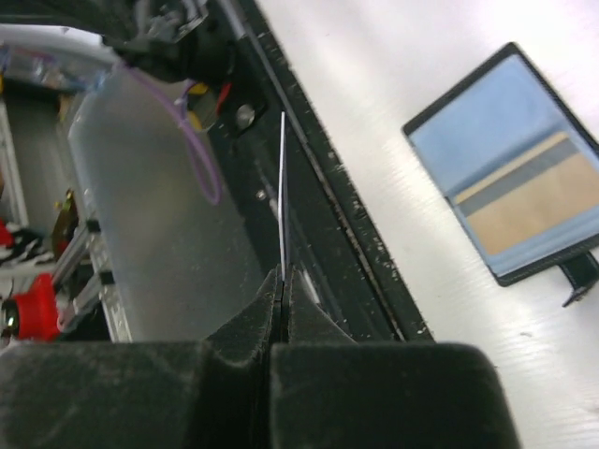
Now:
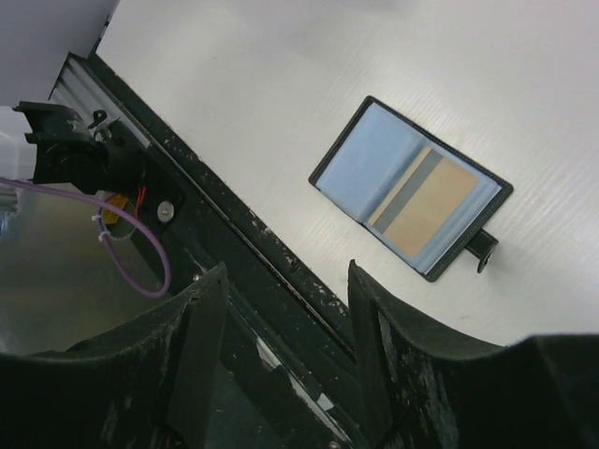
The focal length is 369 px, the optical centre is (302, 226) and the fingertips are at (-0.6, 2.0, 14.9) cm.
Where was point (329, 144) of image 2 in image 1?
[441, 93]
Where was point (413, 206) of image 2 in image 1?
[514, 198]
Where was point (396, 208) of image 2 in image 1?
[492, 194]
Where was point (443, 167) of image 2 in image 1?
[572, 165]
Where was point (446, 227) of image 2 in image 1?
[546, 236]
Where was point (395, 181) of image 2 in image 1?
[504, 162]
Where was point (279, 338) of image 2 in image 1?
[325, 278]
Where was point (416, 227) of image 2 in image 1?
[508, 224]
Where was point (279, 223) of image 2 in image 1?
[356, 163]
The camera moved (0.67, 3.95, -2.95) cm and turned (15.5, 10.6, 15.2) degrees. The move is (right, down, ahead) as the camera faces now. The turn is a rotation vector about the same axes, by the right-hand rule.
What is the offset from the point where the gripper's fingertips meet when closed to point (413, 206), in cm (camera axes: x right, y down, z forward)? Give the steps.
Same point in image 1: (514, 198)
Lens distortion: small
Without the rotation = (514, 198) rotated by (-15.5, -10.6, -15.2) degrees = (431, 254)
Shift in y = 254 - 206 = 48 px
Pixels from centre = 254 - 226 = 28 px
Depth = (focal length × move down - pixels from centre × move ahead) / shift = (369 × 3.95 - 28 × (-2.95)) / 48 = (1457.55 - (-82.6)) / 48 = 1540.15 / 48 = 32.1 cm
Right of the camera = (x - centre x) × depth / focal length = (413 - 302) × 32.1 / 369 = 9.7 cm
Down from the camera = (y - centre y) × depth / focal length = (206 - 226) × 32.1 / 369 = -1.7 cm
From the fingertips = (right, down, depth) - fingertips = (9.7, -1.7, 32.1) - (-0.6, 2.0, 14.9) = (10.3, -3.7, 17.2) cm
Would closing now pinch that exact spot? no
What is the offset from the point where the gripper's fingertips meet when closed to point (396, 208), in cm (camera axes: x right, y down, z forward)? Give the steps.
Same point in image 1: (492, 194)
Lens distortion: small
Without the rotation = (492, 194) rotated by (-15.5, -10.6, -15.2) degrees = (411, 256)
Shift in y = 256 - 208 = 48 px
Pixels from centre = 256 - 226 = 30 px
Depth = (focal length × move down - pixels from centre × move ahead) / shift = (369 × 3.95 - 30 × (-2.95)) / 48 = (1457.55 - (-88.5)) / 48 = 1546.05 / 48 = 32.2 cm
Right of the camera = (x - centre x) × depth / focal length = (396 - 302) × 32.2 / 369 = 8.2 cm
Down from the camera = (y - centre y) × depth / focal length = (208 - 226) × 32.2 / 369 = -1.6 cm
From the fingertips = (right, down, depth) - fingertips = (8.2, -1.6, 32.2) - (-0.6, 2.0, 14.9) = (8.8, -3.6, 17.3) cm
Would closing now pinch that exact spot? no
